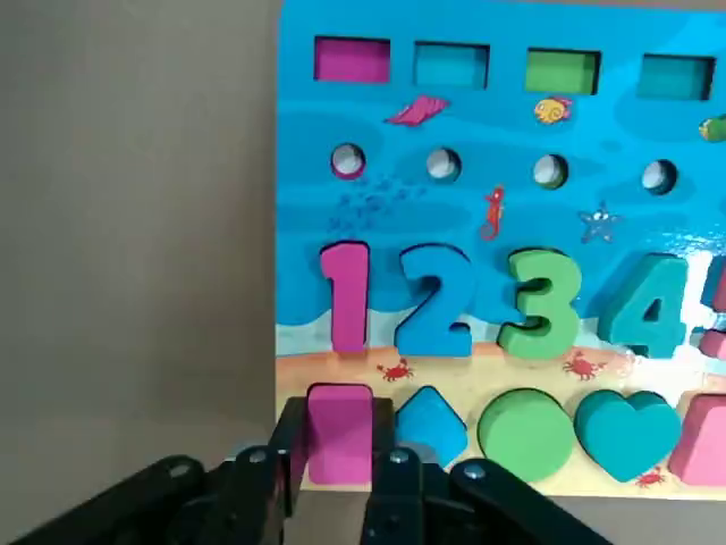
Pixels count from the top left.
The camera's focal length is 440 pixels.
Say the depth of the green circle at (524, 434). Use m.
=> 0.159 metres
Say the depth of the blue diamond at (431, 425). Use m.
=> 0.159 metres
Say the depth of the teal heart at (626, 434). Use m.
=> 0.160 metres
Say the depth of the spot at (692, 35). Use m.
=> 0.142 metres
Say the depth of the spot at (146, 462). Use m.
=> 0.169 metres
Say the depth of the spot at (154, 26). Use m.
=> 0.142 metres
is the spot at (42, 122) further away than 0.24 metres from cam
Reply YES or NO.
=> NO
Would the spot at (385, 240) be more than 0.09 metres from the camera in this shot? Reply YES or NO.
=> YES
